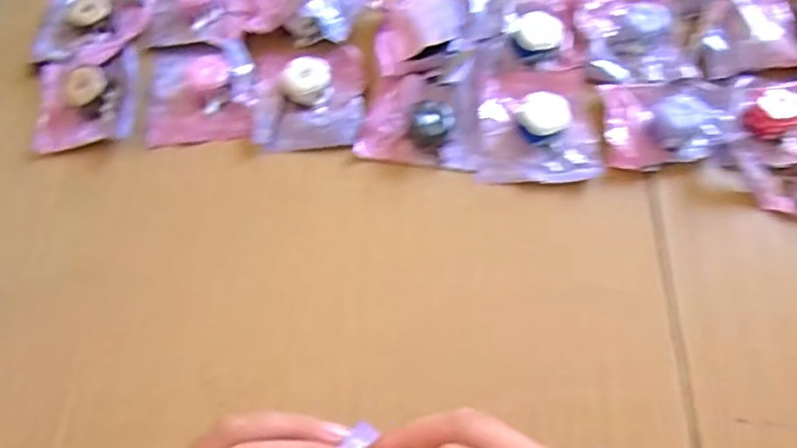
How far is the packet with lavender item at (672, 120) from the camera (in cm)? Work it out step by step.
Opposite edges: (603, 129), (729, 122)
Real size ≈ 9.0 cm
Apparent size = √((729 - 603)² + (129 - 122)²) = 126 px
Focal length ≈ 570 px
Distance = focal length · real size / apparent size = 570 · 9.0 / 126 = 40.7 cm
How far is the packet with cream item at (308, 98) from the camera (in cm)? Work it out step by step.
Opposite edges: (253, 109), (364, 109)
Real size ≈ 8.4 cm
Apparent size = 364 - 253 = 111 px
Distance = focal length · real size / apparent size = 570 · 8.4 / 111 = 43.1 cm
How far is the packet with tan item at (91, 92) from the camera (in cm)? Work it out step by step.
Opposite edges: (133, 44), (34, 151)
Real size ≈ 11.1 cm
Apparent size = √((133 - 34)² + (151 - 44)²) = 146 px
Distance = focal length · real size / apparent size = 570 · 11.1 / 146 = 43.3 cm
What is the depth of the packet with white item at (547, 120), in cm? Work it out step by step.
Opposite edges: (477, 140), (598, 140)
Real size ≈ 8.8 cm
Apparent size = 598 - 477 = 121 px
Distance = focal length · real size / apparent size = 570 · 8.8 / 121 = 41.5 cm
